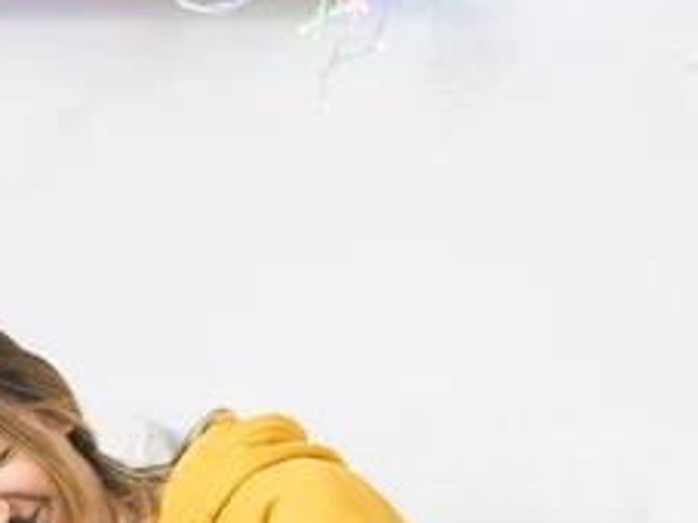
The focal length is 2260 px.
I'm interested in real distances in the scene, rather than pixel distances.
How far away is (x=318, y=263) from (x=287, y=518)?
1.01 m

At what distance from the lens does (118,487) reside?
1809 millimetres

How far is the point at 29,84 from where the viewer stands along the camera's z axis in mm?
2685

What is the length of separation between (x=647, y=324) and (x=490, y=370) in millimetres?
188

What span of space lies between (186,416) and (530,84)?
1.83 ft

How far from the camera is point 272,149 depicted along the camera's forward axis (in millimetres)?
2636

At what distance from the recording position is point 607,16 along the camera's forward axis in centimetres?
256

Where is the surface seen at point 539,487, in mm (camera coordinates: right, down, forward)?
(203, 240, 2390)

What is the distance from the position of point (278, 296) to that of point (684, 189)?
19.1 inches

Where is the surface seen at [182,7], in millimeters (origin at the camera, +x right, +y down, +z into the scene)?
(-191, -292, 2631)

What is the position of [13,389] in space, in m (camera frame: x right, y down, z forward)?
(-0.26, 0.10, 1.78)

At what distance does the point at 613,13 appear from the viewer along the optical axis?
2559 mm

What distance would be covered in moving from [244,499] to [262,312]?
0.97m

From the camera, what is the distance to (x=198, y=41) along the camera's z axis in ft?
8.68

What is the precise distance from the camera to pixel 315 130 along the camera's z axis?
8.61 ft

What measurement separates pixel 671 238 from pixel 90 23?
0.72 meters

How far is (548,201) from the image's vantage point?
2.58 meters

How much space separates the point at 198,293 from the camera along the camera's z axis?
2.66m
